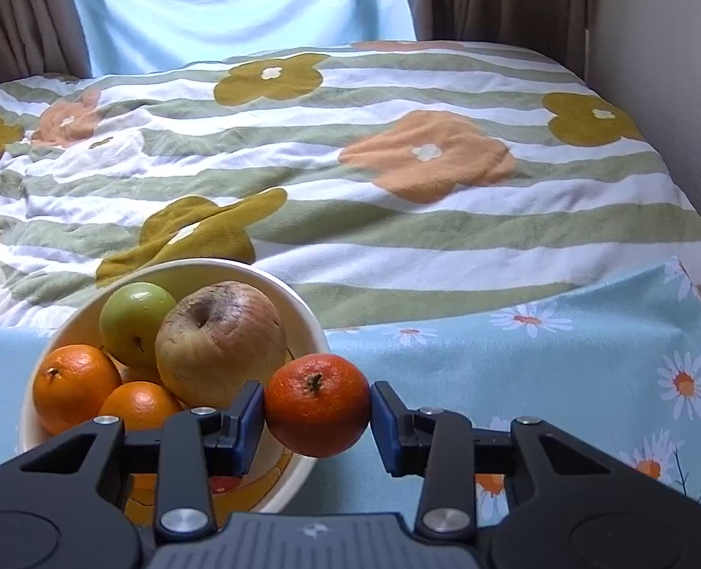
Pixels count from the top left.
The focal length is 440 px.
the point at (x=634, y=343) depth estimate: 26 cm
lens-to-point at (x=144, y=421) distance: 20 cm
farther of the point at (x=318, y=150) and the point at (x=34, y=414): the point at (x=318, y=150)
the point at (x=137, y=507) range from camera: 19 cm
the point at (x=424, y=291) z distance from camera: 54 cm
